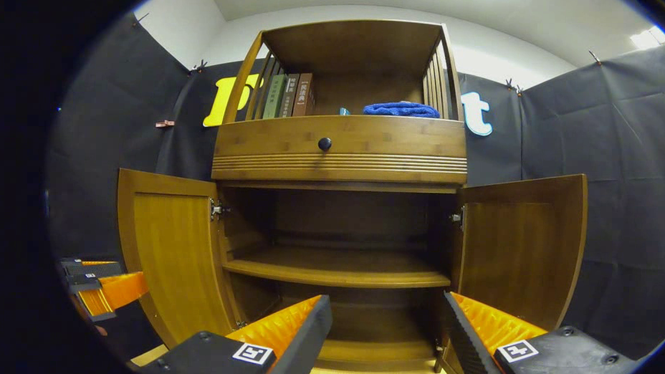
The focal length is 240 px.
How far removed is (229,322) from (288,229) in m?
0.433

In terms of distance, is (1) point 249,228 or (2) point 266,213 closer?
(1) point 249,228

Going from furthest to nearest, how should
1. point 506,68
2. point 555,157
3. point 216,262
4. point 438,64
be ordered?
point 506,68 > point 555,157 > point 438,64 > point 216,262

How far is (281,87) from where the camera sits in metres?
0.709

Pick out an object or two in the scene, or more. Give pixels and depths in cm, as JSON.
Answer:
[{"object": "double-door shoe cabinet", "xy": [340, 153], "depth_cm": 43.6}]

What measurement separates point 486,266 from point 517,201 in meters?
0.144

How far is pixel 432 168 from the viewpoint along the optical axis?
402mm

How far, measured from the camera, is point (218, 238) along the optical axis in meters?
0.466

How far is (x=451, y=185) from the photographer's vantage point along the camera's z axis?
402 millimetres

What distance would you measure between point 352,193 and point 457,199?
0.426 meters

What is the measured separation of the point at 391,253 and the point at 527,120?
1.157m

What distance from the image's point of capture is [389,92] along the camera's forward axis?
84.6 centimetres

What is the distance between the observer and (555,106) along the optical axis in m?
0.681

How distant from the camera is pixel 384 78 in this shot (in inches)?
33.55

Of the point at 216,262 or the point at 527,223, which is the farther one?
the point at 216,262

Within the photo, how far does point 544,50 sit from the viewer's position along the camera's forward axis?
3.601 feet

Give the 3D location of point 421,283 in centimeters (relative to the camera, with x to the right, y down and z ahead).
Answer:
(18.0, 23.5, 42.2)

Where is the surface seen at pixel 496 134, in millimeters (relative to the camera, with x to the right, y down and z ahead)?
(835, -330, 951)
